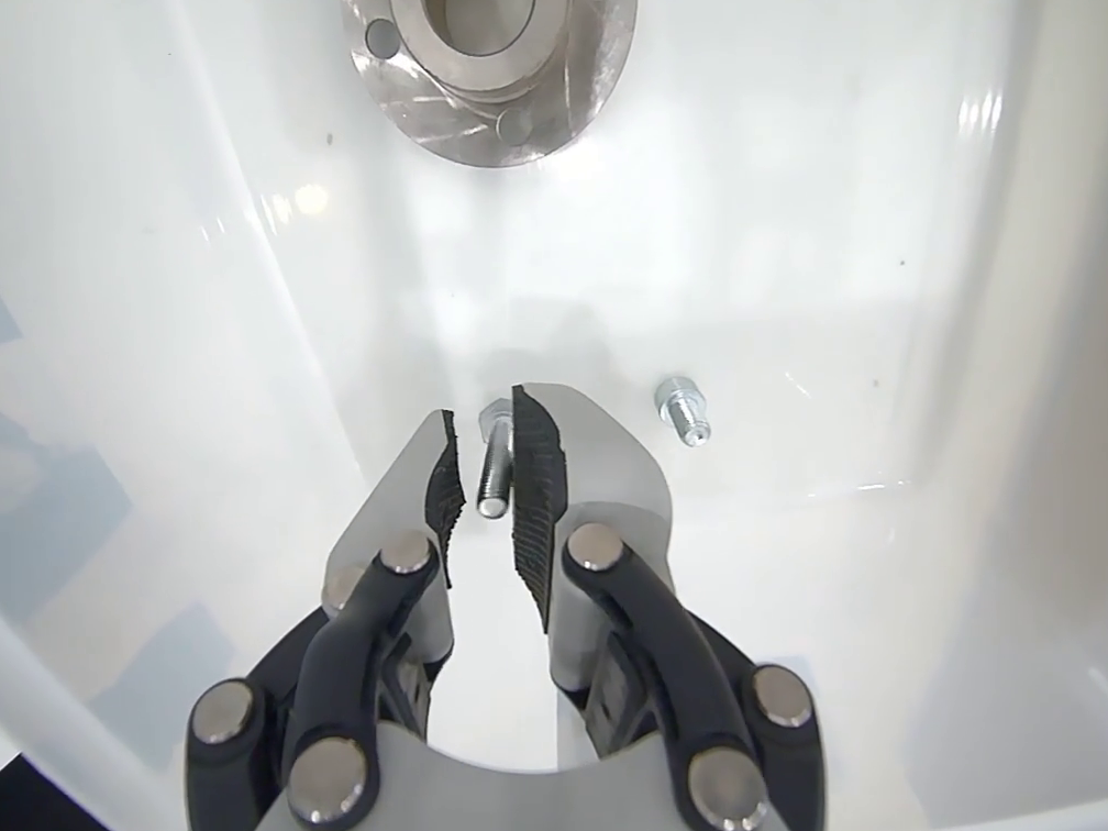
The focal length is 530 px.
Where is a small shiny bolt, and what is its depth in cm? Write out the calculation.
Pixel: (679, 405)
Endpoints: (664, 379), (706, 442)
Span in pixels = √((706 - 664)² + (442 - 379)²) = 76 px
Real span ≈ 2.1 cm
Depth = focal length · real span / span in pixels = 530 · 2.1 / 76 = 14.6 cm
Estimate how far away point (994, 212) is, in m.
0.120
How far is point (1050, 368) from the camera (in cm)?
14.0
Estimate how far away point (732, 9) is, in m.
0.103
